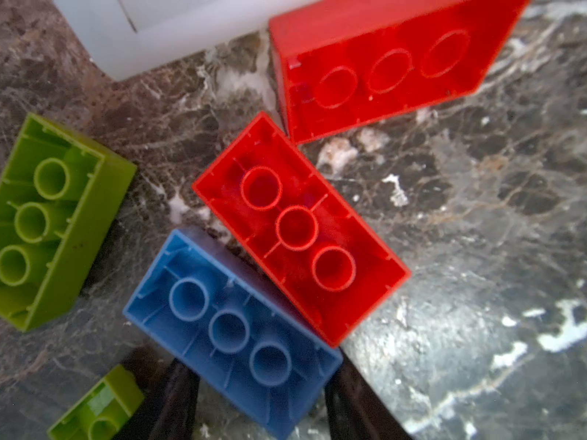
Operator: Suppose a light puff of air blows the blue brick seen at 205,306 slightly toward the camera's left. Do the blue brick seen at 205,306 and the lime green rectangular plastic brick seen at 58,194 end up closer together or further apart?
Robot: closer together
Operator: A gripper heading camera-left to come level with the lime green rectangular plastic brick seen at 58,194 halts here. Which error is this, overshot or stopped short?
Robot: stopped short
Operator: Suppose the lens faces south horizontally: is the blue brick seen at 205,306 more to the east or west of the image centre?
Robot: east
